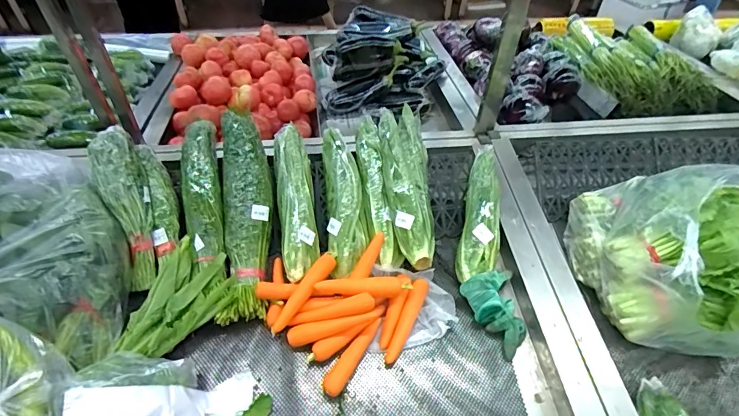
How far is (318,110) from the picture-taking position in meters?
1.388

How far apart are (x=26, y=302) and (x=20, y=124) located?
0.756 m

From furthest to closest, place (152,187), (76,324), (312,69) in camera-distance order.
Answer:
(312,69) > (152,187) > (76,324)

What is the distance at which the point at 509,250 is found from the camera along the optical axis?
94.6 centimetres

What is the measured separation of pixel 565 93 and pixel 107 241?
4.650 ft

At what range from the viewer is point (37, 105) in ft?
4.284

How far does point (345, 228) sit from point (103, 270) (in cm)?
47.0

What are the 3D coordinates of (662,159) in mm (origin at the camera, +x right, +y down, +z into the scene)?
(784, -129, 1129)

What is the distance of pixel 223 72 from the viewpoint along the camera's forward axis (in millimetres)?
1519

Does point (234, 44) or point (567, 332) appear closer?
point (567, 332)

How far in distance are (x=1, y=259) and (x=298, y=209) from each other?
21.45 inches

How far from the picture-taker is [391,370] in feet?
2.680

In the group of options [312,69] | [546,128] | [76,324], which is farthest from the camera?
[312,69]

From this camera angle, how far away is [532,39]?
1670 millimetres

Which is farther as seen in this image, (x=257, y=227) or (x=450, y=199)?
(x=450, y=199)

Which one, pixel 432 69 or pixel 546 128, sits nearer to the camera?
pixel 546 128

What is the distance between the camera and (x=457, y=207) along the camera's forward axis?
1061 mm

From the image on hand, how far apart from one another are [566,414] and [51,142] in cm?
137.8

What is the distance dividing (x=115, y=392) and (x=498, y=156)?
0.968 meters

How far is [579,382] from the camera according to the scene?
0.757m

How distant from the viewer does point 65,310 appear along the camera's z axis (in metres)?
0.785

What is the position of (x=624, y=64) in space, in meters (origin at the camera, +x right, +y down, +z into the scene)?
(0.874, -0.493, 1.449)

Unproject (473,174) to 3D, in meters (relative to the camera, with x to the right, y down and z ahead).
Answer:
(0.254, -0.081, 1.029)
